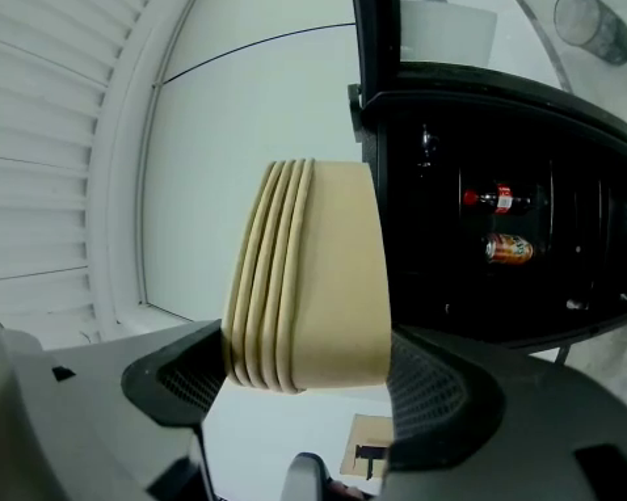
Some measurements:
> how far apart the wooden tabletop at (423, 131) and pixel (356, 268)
I can't answer that: there isn't a wooden tabletop in the photo.
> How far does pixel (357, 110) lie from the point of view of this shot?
209 mm.
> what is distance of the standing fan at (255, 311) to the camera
I can't see the standing fan here.
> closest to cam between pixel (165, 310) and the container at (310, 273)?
The container at (310, 273).
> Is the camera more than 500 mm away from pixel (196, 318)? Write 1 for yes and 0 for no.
1
